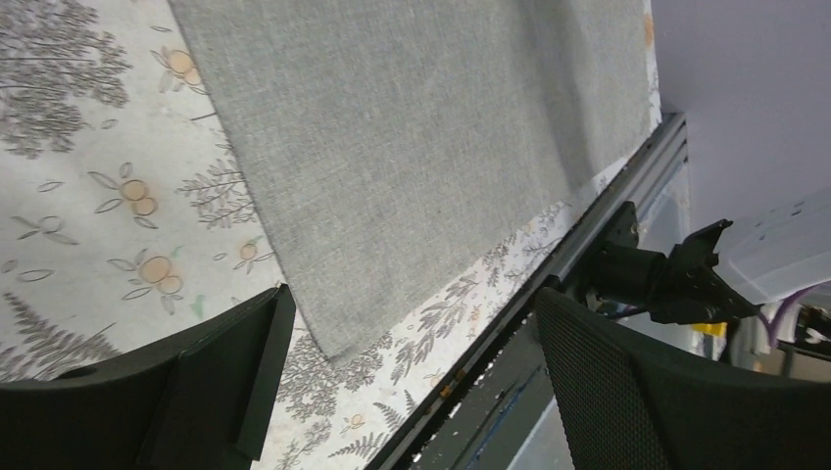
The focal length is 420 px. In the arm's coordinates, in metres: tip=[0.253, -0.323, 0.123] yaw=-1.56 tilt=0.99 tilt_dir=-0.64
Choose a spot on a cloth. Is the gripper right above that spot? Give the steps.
Cloth: at (425, 115)
Where the gripper would land: (276, 252)
Offset right in the image: about 0.108 m
Offset up in the image: about 0.083 m
Image right, in the arm's axes = (cos(yaw), sin(yaw)) = (cos(-1.56), sin(-1.56)) = (0.011, -1.000)
Image up, in the arm's axes = (-sin(yaw), cos(yaw)) = (1.000, 0.011)
Move = offset right * image right + offset up * image up = 0.108 * (0.011, -1.000) + 0.083 * (1.000, 0.011) = (0.084, -0.107) m
New position = tip + move = (0.253, -0.323) + (0.084, -0.107) = (0.337, -0.430) m
Length of the move = sqrt(0.084^2 + (-0.107)^2) = 0.136 m
Lined up (within 0.02 m)? 0.136 >= 0.02, so no
